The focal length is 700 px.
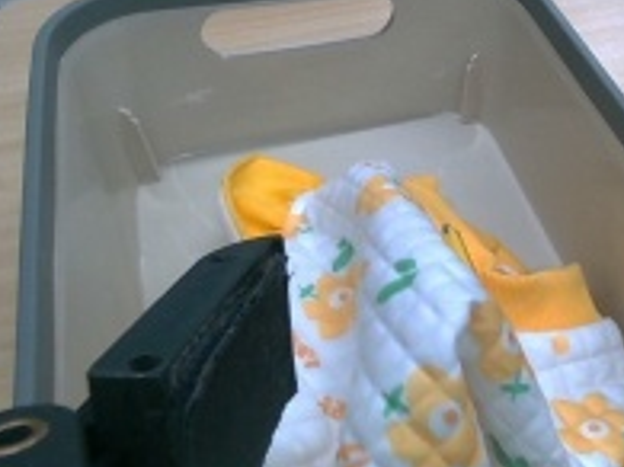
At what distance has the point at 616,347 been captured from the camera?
232 mm

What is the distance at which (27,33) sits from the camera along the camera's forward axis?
434 mm

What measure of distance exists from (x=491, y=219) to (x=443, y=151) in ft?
0.160

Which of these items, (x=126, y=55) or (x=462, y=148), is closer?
(x=126, y=55)

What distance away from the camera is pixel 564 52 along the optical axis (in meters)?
0.260

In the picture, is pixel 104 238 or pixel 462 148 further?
pixel 462 148

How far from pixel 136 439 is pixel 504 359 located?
0.121 m

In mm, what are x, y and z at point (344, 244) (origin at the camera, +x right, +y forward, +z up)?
(13, 255, -4)

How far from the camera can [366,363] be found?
177mm

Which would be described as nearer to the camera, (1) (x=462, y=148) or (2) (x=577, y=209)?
(2) (x=577, y=209)

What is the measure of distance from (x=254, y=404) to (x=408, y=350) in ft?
0.274

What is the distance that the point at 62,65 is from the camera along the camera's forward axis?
28.0 cm

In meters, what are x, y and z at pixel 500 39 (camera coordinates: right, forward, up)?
(0.087, 0.312, 0.090)

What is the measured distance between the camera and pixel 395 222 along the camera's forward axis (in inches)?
8.19

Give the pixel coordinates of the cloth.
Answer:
[417,337]

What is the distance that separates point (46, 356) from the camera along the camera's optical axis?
0.192m

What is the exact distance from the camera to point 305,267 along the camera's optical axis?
0.255 meters
